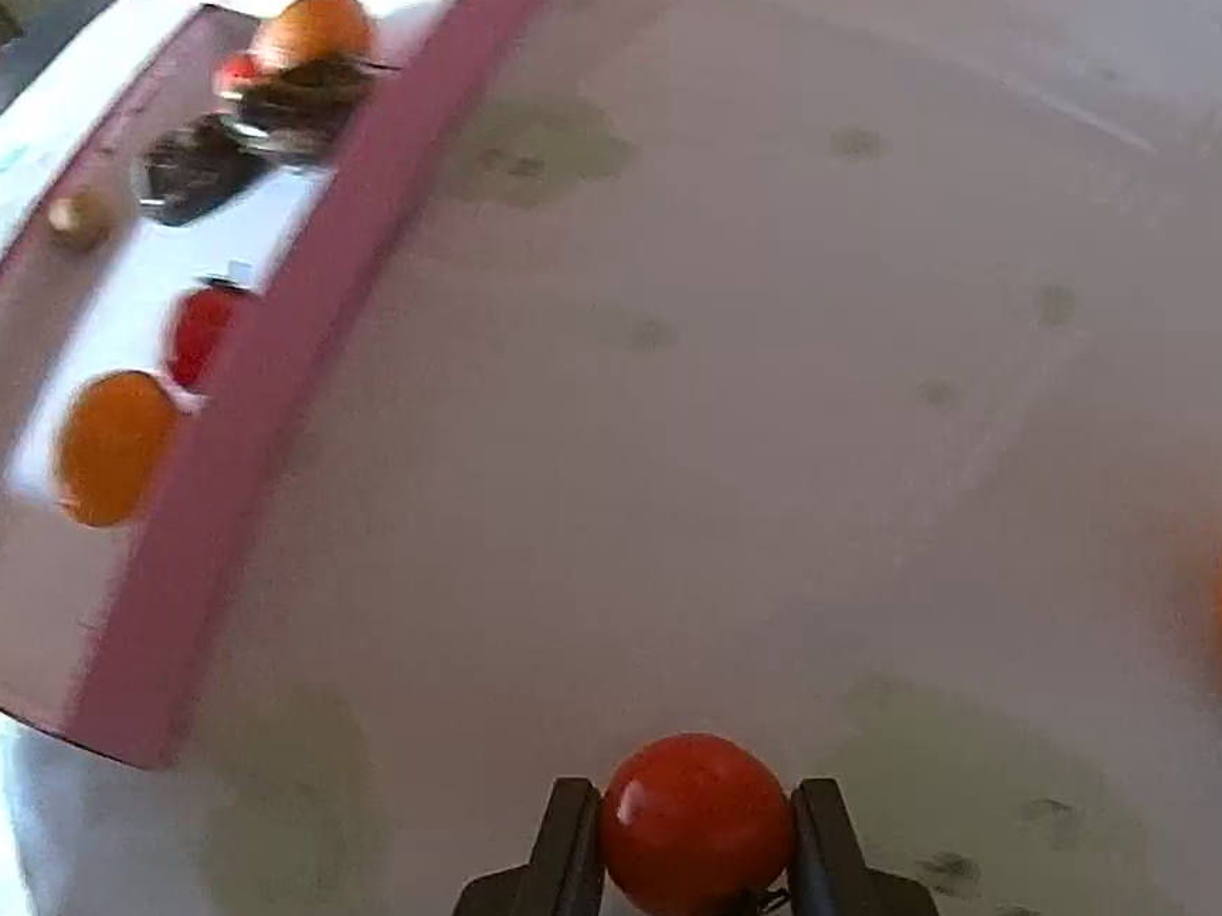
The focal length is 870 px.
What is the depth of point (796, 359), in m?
0.17
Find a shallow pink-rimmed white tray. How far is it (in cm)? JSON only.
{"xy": [116, 654], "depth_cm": 14.4}
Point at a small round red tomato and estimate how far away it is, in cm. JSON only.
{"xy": [699, 838], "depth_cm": 10.5}
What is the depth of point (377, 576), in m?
0.17
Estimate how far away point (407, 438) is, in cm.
18.0
